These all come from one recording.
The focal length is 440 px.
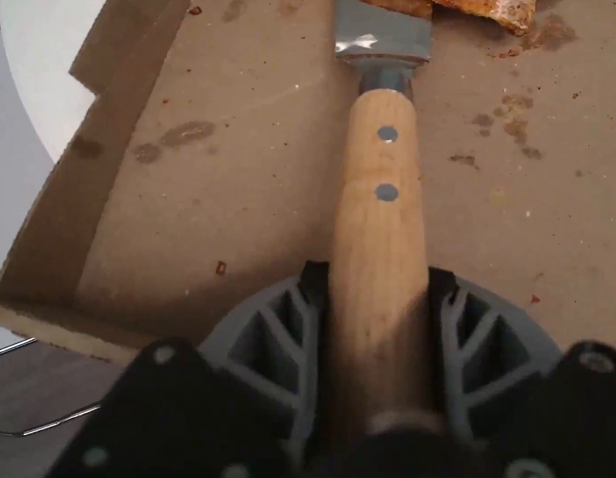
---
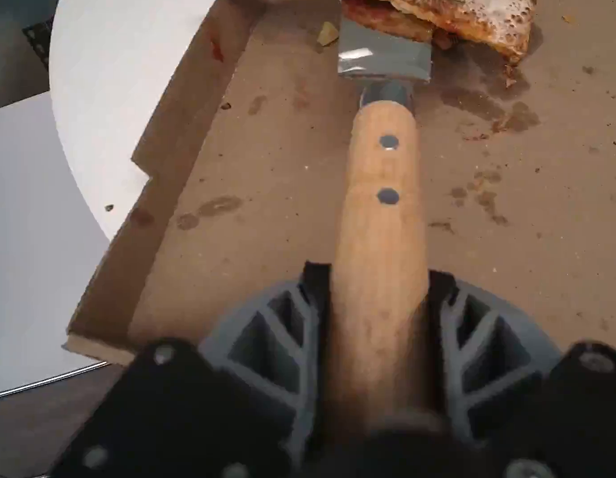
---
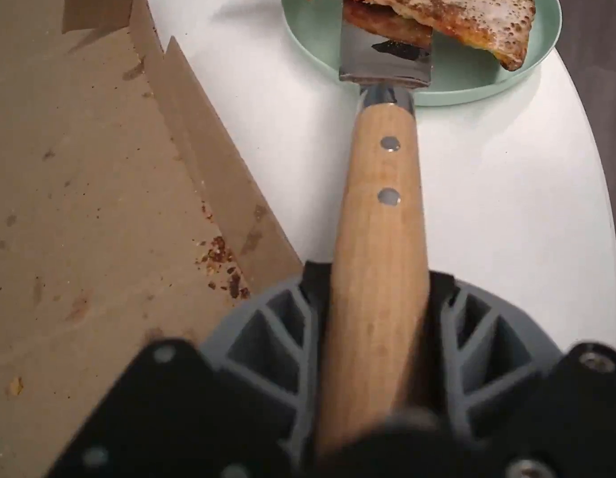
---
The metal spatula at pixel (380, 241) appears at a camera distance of 12.0 cm.
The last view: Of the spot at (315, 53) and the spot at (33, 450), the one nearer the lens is the spot at (33, 450).
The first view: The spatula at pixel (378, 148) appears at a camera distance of 13.5 cm.
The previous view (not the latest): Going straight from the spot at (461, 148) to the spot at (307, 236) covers 10.6 cm.
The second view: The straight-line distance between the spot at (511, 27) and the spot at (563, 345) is 16.1 cm.
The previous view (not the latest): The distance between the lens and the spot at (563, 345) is 19.7 cm.
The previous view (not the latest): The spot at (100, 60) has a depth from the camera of 30.4 cm.
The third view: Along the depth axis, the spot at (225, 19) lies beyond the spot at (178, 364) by 20.7 cm.
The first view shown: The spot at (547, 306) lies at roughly 16.4 cm from the camera.
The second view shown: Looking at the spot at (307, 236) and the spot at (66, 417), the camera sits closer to the spot at (307, 236).
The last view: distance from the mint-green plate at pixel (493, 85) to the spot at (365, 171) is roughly 12.5 cm
